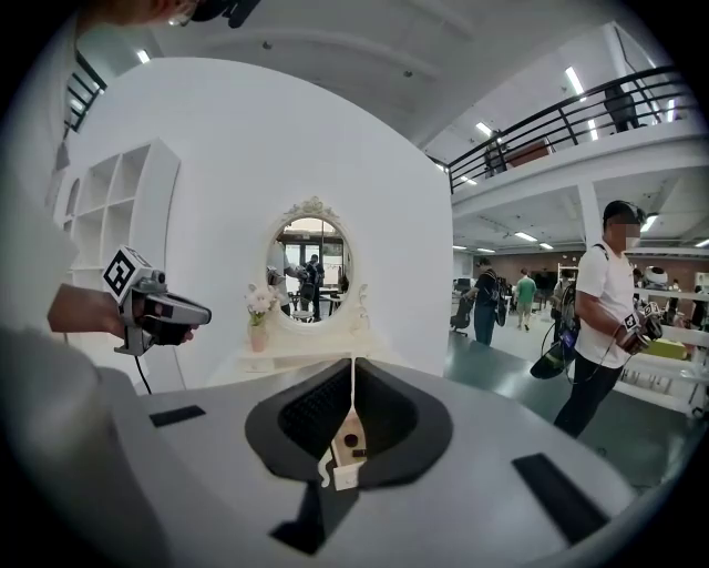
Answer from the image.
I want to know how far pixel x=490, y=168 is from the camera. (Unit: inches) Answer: 87 inches
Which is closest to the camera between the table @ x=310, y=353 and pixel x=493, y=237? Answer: the table @ x=310, y=353
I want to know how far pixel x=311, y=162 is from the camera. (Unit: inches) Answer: 31 inches
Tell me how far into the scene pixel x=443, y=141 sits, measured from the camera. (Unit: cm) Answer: 372 centimeters
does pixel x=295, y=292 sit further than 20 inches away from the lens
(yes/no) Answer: yes
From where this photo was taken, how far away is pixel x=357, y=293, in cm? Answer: 90 centimeters
